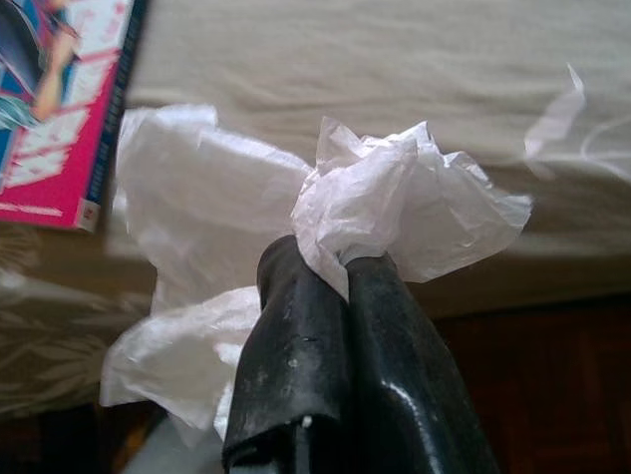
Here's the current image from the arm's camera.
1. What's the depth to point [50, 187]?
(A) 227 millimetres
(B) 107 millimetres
A
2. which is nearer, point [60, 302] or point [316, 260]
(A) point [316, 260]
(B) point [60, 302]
A
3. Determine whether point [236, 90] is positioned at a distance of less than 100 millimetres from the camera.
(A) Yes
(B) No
B
